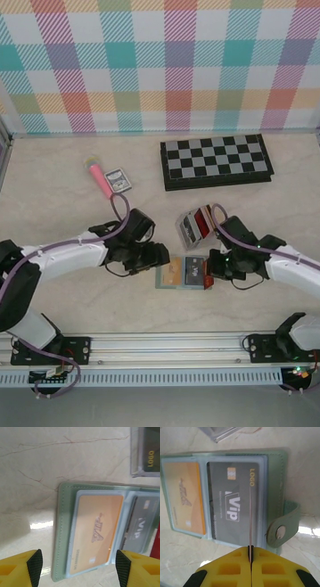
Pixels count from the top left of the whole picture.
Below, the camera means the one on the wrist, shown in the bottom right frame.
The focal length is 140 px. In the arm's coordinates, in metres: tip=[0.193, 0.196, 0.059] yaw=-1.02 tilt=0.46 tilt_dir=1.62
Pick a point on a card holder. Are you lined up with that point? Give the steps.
Card holder: at (277, 477)
Going straight down, the gripper lands at: (269, 529)
Offset right in the picture ~ 0.005 m
Offset up in the picture ~ 0.048 m
Picture right, in the arm's axes = (cos(yaw), sin(yaw)) = (cos(-1.02), sin(-1.02)) = (0.523, -0.852)
Picture up, in the arm's axes = (-sin(yaw), cos(yaw)) = (0.852, 0.523)
Move = offset right * picture right + offset up * picture up = 0.005 * (0.523, -0.852) + 0.048 * (0.852, 0.523) = (0.044, 0.021) m
New position = tip + move = (0.193, 0.196) + (0.044, 0.021) = (0.237, 0.217) m
Distance to move = sqrt(0.044**2 + 0.021**2) = 0.049 m
Lined up (within 0.02 m)? 0.049 >= 0.02, so no
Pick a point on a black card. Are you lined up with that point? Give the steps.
Black card: at (229, 505)
Going straight down, the gripper lands at: (269, 529)
Offset right in the picture ~ -0.040 m
Offset up in the picture ~ 0.020 m
Picture right, in the arm's axes = (cos(yaw), sin(yaw)) = (cos(-1.02), sin(-1.02)) = (0.523, -0.852)
Picture up, in the arm's axes = (-sin(yaw), cos(yaw)) = (0.852, 0.523)
Move = offset right * picture right + offset up * picture up = -0.040 * (0.523, -0.852) + 0.020 * (0.852, 0.523) = (-0.004, 0.045) m
New position = tip + move = (0.193, 0.196) + (-0.004, 0.045) = (0.189, 0.241) m
Distance to move = sqrt((-0.004)**2 + 0.045**2) = 0.045 m
Lined up (within 0.02 m)? 0.045 >= 0.02, so no
